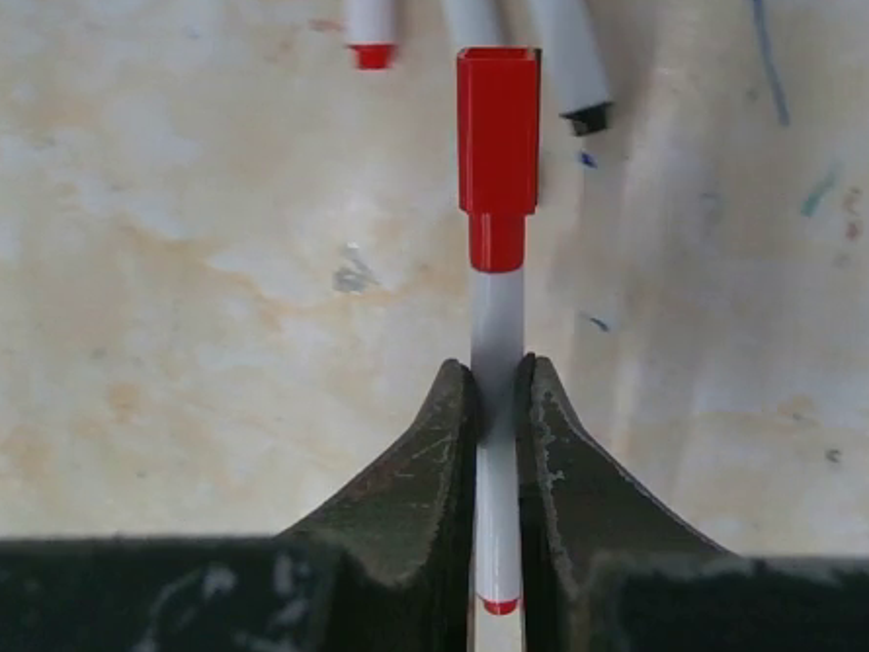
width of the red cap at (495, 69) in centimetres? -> Probably around 1.1cm.
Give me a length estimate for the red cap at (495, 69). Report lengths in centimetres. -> Roughly 3.5cm.
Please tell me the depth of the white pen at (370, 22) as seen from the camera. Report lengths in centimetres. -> Depth: 16.6cm.
